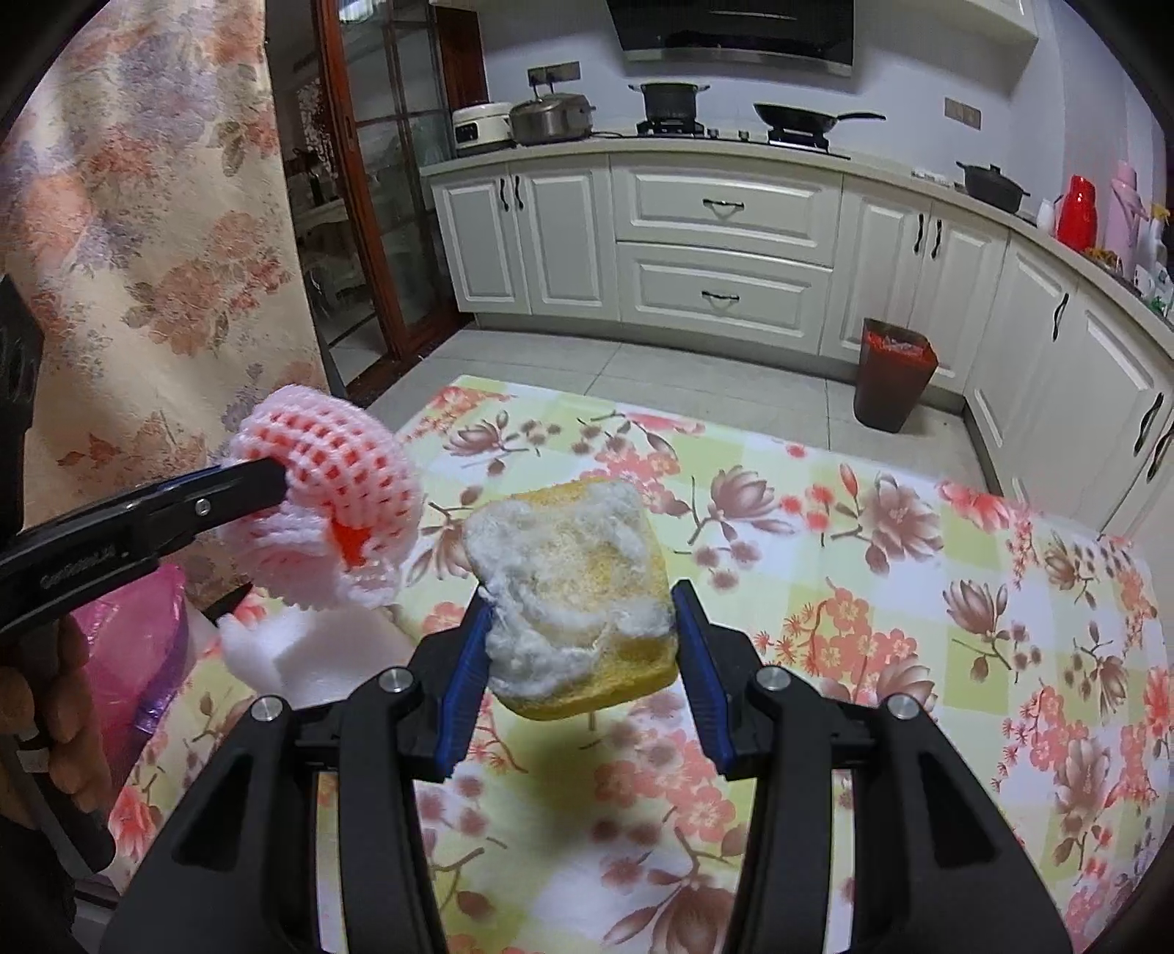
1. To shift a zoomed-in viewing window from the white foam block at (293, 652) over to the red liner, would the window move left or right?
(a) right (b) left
(a)
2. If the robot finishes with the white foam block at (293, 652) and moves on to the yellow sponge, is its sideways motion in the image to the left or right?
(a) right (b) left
(a)
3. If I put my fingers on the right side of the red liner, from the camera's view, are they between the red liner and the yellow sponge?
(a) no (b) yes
(a)
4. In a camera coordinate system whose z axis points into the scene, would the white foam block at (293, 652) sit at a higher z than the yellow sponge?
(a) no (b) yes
(b)
